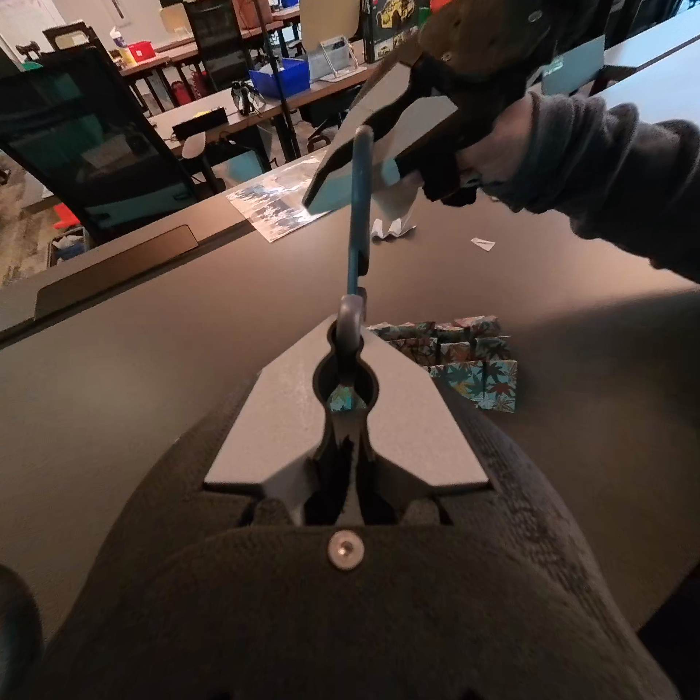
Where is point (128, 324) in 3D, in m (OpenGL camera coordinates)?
(-0.293, 0.034, -0.389)

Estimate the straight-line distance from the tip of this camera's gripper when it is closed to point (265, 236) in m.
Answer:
0.378

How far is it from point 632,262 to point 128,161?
54.32 inches

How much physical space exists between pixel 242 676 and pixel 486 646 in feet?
0.108

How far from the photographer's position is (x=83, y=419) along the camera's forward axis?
1.010ft

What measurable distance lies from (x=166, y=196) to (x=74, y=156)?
26.2cm

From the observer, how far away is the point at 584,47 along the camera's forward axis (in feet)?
2.603

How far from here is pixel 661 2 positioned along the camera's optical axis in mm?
1678

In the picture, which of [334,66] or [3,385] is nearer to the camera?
[3,385]

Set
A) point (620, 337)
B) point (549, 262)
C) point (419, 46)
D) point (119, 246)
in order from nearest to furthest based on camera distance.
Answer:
point (419, 46) < point (620, 337) < point (549, 262) < point (119, 246)

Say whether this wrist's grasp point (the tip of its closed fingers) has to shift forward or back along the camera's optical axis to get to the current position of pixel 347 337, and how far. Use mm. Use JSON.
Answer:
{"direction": "back", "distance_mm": 32}

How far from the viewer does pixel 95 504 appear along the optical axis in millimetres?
252

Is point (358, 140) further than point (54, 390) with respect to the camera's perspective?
No

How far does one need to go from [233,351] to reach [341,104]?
1880mm

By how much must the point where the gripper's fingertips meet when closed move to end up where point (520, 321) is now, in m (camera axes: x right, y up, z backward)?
(0.168, 0.013, -0.138)

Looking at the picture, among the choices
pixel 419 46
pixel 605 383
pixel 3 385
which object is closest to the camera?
pixel 419 46

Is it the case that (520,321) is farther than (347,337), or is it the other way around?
(520,321)

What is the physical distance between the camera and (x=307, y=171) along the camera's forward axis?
0.576 metres

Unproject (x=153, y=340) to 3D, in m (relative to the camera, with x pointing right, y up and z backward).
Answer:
(-0.243, 0.011, -0.363)

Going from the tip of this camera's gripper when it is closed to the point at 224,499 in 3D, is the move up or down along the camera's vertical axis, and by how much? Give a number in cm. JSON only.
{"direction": "down", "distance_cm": 4.6}

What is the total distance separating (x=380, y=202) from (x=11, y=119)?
127.6 centimetres

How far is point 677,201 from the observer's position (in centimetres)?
19.9

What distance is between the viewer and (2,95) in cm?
78.4

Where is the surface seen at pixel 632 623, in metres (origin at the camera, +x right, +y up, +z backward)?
(0.155, -0.150, -0.161)

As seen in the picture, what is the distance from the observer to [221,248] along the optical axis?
0.462 m

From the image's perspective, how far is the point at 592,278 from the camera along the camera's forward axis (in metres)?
0.307

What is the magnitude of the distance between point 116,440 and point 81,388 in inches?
4.03
